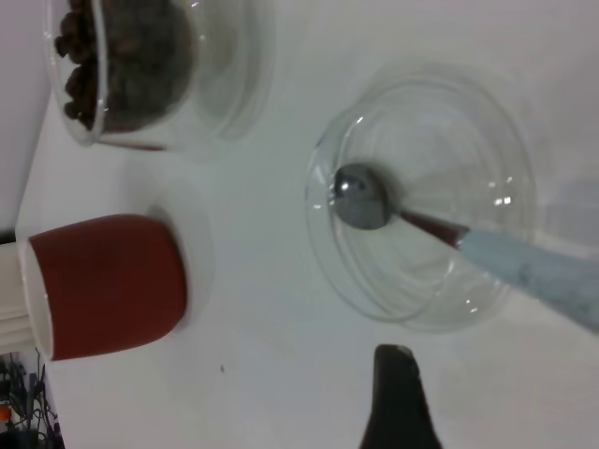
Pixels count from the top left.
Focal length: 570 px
Question: At what distance from the camera does point <294, 37> appear in meters? Just the number.
Answer: 0.253

Question: Let me know the depth of point <309, 177>. [meters] Just the number.
Answer: 0.259

Question: Which lies at a shorter distance from the camera: point <432, 147> or point <132, 406>?
Answer: point <432, 147>

Question: Let me know the depth of point <573, 336>. [meters] Just the number.
Answer: 0.168

Question: What's the range from the camera to point <486, 396> in meters? Just the number.
Answer: 0.197

Question: Roughly how far is point <132, 406> from point <432, 147> in the actual scene in meters? Just the number.
Answer: 0.447

Question: Is point <225, 377> nearer than 0.1 metres to the camera or not?
Answer: Nope

